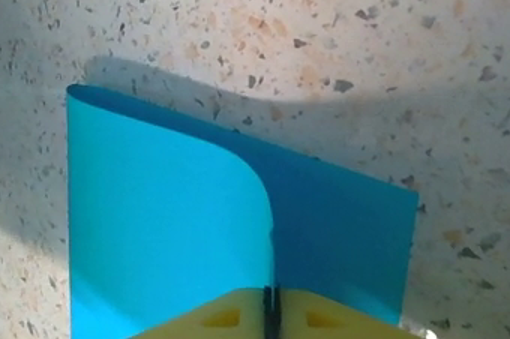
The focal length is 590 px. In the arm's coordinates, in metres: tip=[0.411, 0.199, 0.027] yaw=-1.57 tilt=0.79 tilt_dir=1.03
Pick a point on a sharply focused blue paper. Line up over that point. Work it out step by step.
Sharply focused blue paper: at (192, 212)
Spot straight below the gripper: (328, 292)
Offset right in the picture: about -0.035 m
Offset up in the picture: about 0.008 m
Picture right, in the arm's axes = (cos(yaw), sin(yaw)) = (cos(-1.57), sin(-1.57)) = (0.001, -1.000)
Picture up, in the arm's axes = (-sin(yaw), cos(yaw)) = (1.000, 0.001)
Move = offset right * picture right + offset up * picture up = -0.035 * (0.001, -1.000) + 0.008 * (1.000, 0.001) = (0.008, 0.035) m
Goal = tip + move = (0.411, 0.199) + (0.008, 0.035) = (0.419, 0.234) m
Distance to move = sqrt(0.008^2 + 0.035^2) = 0.036 m
Lined up to begin with (within 0.02 m)? 0.036 >= 0.02, so no
